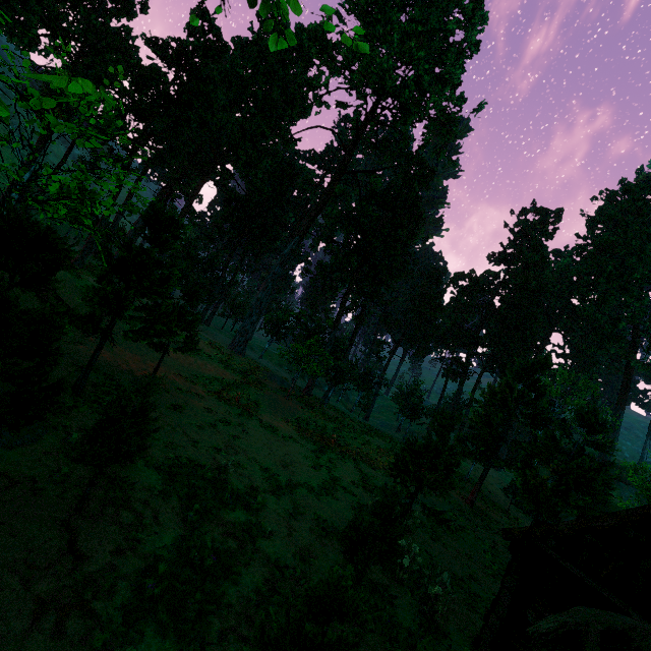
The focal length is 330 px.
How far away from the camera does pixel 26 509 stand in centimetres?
747

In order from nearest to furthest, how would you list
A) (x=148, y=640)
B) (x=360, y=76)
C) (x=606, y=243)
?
1. (x=148, y=640)
2. (x=360, y=76)
3. (x=606, y=243)

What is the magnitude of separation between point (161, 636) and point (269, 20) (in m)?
11.9

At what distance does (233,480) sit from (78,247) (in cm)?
4584

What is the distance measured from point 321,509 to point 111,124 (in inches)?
742

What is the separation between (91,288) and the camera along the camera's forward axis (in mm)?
11633

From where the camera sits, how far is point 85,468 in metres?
9.65

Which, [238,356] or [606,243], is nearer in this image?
[238,356]

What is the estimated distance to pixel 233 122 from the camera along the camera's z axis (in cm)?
3766

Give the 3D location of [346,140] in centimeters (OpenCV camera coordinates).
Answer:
(351, -3111, 5484)

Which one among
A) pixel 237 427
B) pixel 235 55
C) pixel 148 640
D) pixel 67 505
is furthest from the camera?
pixel 235 55

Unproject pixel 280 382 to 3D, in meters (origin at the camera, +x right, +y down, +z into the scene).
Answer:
(-4.32, 5.49, 31.09)

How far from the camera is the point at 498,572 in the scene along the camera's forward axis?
49.7ft

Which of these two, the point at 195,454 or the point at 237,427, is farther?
the point at 237,427

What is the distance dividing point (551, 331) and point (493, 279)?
10.6 meters

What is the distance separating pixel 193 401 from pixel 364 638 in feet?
46.8

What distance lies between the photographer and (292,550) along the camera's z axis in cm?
1036

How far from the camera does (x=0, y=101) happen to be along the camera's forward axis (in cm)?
503

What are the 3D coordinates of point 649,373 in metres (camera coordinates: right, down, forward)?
(64.01, 9.55, 64.31)

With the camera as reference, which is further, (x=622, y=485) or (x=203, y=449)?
(x=622, y=485)

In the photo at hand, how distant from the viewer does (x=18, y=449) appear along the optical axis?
914cm

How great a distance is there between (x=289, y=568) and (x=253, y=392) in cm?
1593

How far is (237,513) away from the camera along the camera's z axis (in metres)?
11.0
